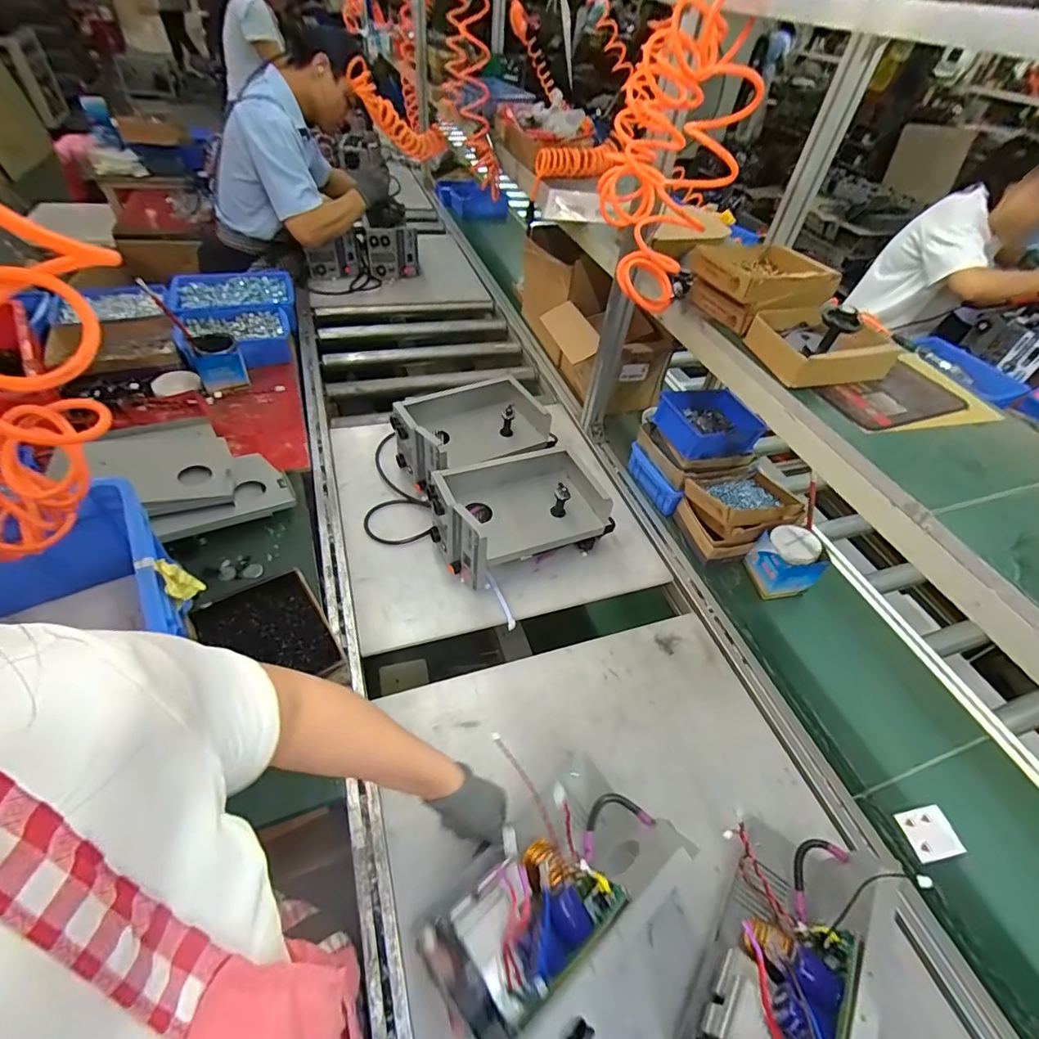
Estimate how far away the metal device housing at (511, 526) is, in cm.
90.4
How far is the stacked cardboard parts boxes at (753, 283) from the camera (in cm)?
82.0
